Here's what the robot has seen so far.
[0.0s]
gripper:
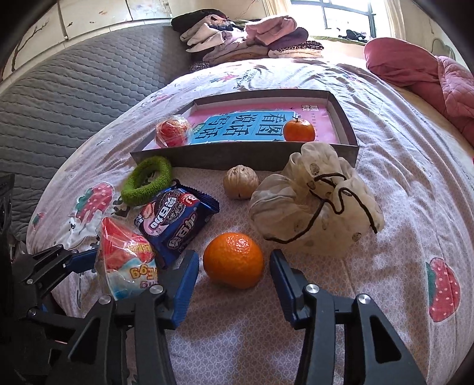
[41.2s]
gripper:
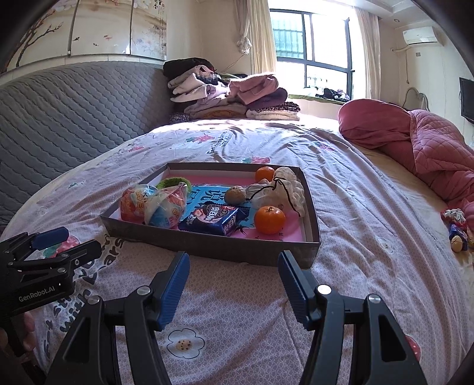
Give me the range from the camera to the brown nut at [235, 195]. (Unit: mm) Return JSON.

{"answer_mm": 276}

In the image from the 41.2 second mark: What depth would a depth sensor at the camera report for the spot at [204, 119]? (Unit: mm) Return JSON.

{"answer_mm": 1236}

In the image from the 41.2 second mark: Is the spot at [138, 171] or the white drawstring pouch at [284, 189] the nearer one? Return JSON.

{"answer": "white drawstring pouch at [284, 189]"}

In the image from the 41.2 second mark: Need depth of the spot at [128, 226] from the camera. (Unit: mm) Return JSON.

{"answer_mm": 209}

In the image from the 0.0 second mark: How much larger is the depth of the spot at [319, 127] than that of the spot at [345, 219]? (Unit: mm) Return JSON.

{"answer_mm": 129}

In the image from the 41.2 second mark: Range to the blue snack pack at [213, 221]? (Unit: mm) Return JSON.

{"answer_mm": 212}

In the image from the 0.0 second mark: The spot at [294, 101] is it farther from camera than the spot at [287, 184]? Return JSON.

{"answer": true}

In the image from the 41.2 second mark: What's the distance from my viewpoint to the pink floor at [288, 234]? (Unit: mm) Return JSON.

{"answer_mm": 224}

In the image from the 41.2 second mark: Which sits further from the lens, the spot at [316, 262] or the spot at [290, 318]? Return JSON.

{"answer": "spot at [316, 262]"}

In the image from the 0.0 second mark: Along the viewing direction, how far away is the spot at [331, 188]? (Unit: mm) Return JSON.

{"answer_mm": 105}

